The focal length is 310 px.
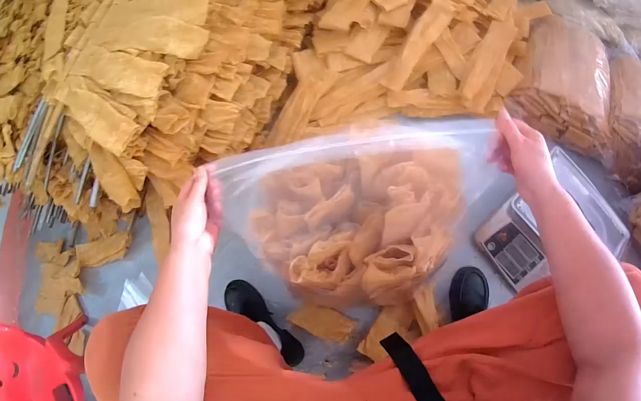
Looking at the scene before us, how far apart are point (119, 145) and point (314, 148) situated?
434 mm

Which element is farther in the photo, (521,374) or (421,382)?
(421,382)

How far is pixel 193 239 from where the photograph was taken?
34.9 cm

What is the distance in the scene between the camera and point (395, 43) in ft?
2.709

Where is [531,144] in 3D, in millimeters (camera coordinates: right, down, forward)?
(254, -75, 310)

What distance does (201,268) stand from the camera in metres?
0.346

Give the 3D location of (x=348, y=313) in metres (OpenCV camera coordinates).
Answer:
(0.065, 0.277, 0.724)

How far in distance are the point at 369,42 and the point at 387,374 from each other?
83.3cm

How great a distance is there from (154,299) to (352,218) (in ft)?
0.953

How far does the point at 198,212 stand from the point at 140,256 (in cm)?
61.7

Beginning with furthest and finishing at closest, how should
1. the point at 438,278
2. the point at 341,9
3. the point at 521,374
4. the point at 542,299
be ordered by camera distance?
1. the point at 341,9
2. the point at 438,278
3. the point at 542,299
4. the point at 521,374

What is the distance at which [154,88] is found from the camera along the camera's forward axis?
1.792 feet

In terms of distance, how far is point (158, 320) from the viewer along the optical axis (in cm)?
27.6

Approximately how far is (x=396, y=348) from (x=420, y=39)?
78.4 cm

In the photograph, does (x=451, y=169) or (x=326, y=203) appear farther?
(x=326, y=203)

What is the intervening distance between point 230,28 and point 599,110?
3.165 feet

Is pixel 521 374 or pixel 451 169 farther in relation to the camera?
pixel 451 169

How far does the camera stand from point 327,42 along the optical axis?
2.722 ft

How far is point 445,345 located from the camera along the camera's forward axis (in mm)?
358

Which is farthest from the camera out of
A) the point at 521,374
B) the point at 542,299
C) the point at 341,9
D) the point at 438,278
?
the point at 341,9

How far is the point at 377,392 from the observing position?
0.317 m

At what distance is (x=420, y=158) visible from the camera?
395 mm

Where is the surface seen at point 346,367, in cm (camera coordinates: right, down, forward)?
(4.9, 38.8, 64.5)
